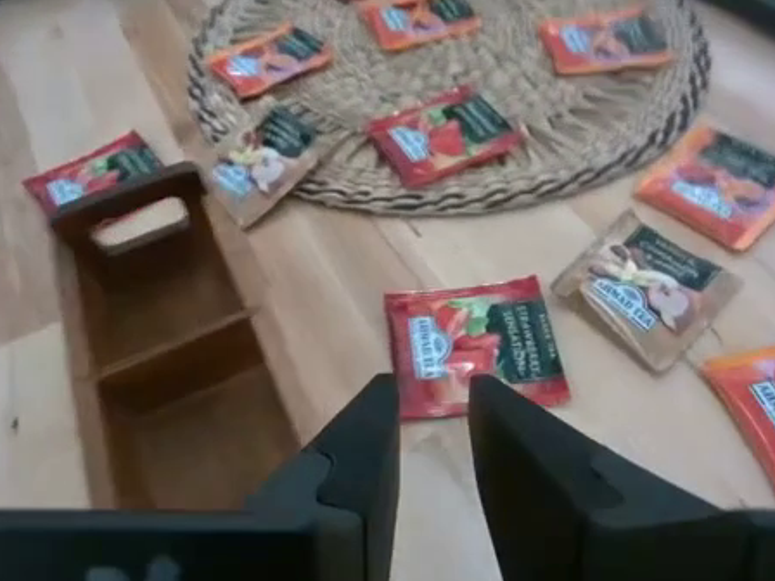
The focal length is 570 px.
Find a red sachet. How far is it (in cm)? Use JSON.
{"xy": [94, 170], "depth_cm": 34.6}
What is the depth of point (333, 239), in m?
0.307
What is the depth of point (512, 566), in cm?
8.2
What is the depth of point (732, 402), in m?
0.235
